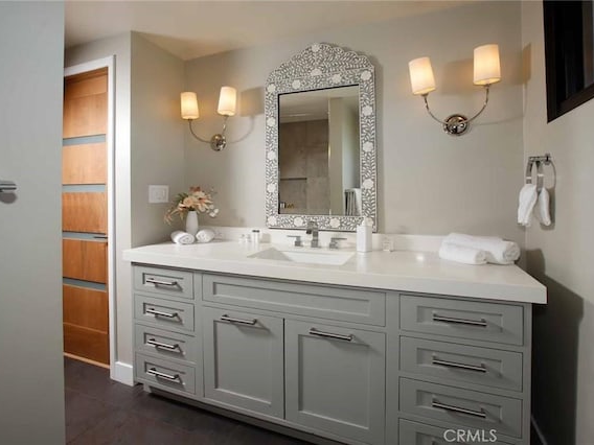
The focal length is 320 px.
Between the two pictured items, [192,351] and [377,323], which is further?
[192,351]

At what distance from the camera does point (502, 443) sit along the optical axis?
123cm

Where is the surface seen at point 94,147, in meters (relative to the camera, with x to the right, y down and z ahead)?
(-1.43, -0.53, 2.25)

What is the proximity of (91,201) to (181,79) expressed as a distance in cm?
112

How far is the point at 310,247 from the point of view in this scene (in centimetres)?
204

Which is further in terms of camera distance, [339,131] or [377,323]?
[339,131]

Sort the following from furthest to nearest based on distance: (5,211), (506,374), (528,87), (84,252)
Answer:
(84,252)
(528,87)
(506,374)
(5,211)

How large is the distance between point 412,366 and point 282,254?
3.06 ft

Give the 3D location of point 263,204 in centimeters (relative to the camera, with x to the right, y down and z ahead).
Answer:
(-24, -13, 226)

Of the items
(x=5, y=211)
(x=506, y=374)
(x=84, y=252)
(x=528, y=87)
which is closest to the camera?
(x=5, y=211)

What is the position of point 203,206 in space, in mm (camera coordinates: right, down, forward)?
(-647, -112, 2208)

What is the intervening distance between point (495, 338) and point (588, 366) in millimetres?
288

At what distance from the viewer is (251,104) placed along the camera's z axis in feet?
7.45

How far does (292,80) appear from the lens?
213 cm

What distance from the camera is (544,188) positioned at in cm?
146

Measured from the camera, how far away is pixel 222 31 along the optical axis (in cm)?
206

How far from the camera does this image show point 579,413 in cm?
119

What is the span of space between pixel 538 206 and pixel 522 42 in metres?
0.91

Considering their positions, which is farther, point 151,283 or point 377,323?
point 151,283

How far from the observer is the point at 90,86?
2.26 metres

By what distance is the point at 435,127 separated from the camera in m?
1.87

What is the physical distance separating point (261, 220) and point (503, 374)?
1.57m

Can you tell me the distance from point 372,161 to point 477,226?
683 mm
